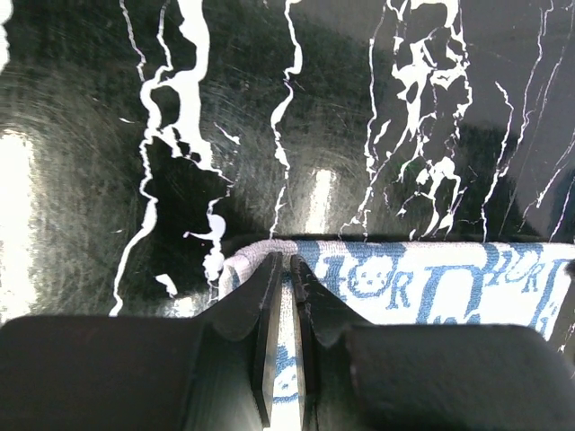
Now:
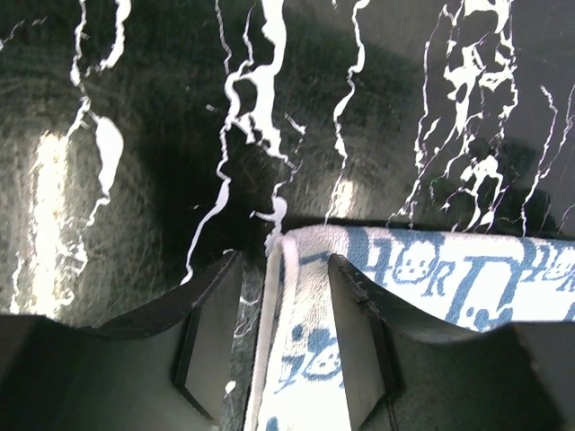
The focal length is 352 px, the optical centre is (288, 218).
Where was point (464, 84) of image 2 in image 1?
[415, 83]
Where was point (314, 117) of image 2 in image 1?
[249, 125]
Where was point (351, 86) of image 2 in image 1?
[289, 90]
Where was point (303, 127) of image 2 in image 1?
[237, 138]
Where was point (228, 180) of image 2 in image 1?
[155, 199]
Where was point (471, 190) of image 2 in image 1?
[428, 194]
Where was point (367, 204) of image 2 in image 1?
[315, 215]
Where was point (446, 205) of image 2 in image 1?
[402, 210]
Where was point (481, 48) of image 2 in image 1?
[430, 43]
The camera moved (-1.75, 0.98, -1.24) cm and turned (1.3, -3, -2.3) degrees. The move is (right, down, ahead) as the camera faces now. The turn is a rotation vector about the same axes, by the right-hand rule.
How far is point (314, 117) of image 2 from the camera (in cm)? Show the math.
Same point in image 1: (249, 125)
Lens distortion: small
Without the rotation = (249, 125) rotated by (-1.3, 3, 2.3) degrees = (271, 133)
Parallax in x = 271 − 314 = -43 px
Pixels from centre = 271 − 288 = -17 px
Depth = (focal length × move right − pixels from centre × move ahead) / parallax = (352 × (-1.75) − (-17) × (-1.24)) / (-43) = (-616 − 21.08) / (-43) = -637.08 / (-43) = 14.8 cm
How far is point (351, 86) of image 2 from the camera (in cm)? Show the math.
Same point in image 1: (289, 90)
Lens distortion: small
Without the rotation = (289, 90) rotated by (-1.3, 3, 2.3) degrees = (312, 99)
Parallax in x = 312 − 351 = -39 px
Pixels from centre = 312 − 288 = 24 px
Depth = (focal length × move right − pixels from centre × move ahead) / parallax = (352 × (-1.75) − 24 × (-1.24)) / (-39) = (-616 − (-29.76)) / (-39) = -586.24 / (-39) = 15.0 cm
